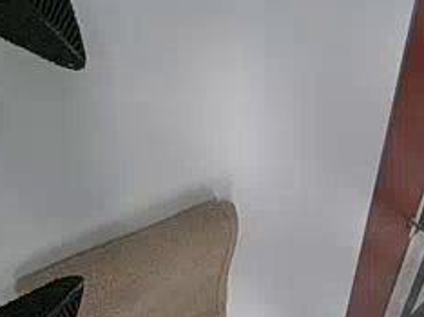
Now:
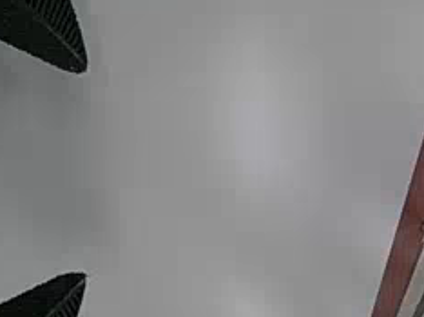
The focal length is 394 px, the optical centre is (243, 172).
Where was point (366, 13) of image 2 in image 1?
[301, 32]
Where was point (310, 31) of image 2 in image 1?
[240, 53]
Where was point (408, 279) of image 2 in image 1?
[396, 275]
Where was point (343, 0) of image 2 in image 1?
[273, 21]
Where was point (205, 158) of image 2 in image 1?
[137, 184]
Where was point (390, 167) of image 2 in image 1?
[346, 178]
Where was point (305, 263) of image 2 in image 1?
[263, 277]
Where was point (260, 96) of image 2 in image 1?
[191, 121]
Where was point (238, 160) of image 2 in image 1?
[174, 183]
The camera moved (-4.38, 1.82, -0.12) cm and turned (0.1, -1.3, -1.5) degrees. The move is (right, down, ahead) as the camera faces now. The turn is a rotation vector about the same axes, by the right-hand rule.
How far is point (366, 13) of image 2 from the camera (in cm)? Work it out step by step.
Same point in image 1: (301, 32)
Lens distortion: small
Corrected for the turn = (301, 32) rotated by (-0.1, 1.3, 1.5) degrees = (314, 34)
Shift in x = 314 − 366 = -52 px
Pixels from centre = 314 − 243 = 71 px
Depth = (focal length × move right − pixels from centre × move ahead) ÷ shift = (394 × (-4.38) − 71 × (-0.12)) ÷ (-52) = (-1725.72 − (-8.52)) ÷ (-52) = -1717.2 ÷ (-52) = 33.0 cm
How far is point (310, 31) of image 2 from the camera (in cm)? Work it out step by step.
Same point in image 1: (240, 53)
Lens distortion: small
Corrected for the turn = (240, 53) rotated by (-0.1, 1.3, 1.5) degrees = (252, 54)
Shift in x = 252 − 310 = -58 px
Pixels from centre = 252 − 243 = 9 px
Depth = (focal length × move right − pixels from centre × move ahead) ÷ shift = (394 × (-4.38) − 9 × (-0.12)) ÷ (-58) = (-1725.72 − (-1.08)) ÷ (-58) = -1724.64 ÷ (-58) = 29.7 cm
